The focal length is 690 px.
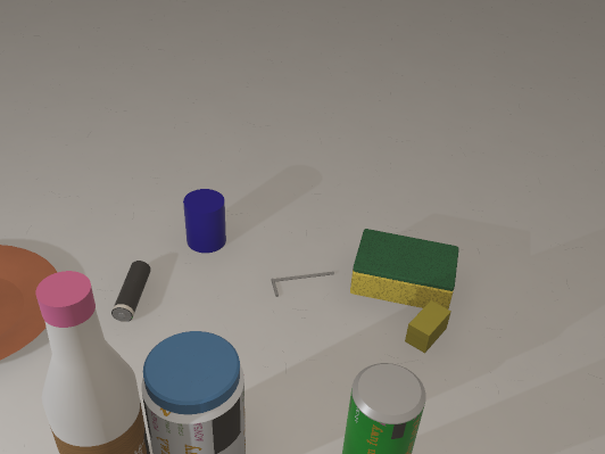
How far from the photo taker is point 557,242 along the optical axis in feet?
2.703

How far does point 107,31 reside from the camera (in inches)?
47.60

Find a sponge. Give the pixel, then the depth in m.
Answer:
[404,270], 0.715 m

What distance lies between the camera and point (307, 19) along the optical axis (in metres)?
1.297

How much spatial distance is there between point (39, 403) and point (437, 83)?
790 millimetres

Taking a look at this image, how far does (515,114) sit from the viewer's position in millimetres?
1065

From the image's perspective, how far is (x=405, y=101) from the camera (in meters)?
1.077

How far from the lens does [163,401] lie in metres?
0.482

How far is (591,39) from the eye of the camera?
4.292 feet

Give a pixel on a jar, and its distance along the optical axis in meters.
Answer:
(195, 410), 0.483 meters

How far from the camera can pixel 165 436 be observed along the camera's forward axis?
505mm

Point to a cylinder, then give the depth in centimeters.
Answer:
[205, 220], 75.1 centimeters

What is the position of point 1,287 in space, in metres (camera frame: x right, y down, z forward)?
(-0.307, 0.062, 0.720)

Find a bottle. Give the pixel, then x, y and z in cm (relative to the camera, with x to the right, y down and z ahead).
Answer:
(93, 409), at (-13.2, 11.5, 43.8)

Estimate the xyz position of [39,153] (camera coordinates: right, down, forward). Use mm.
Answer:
(-339, -95, 918)
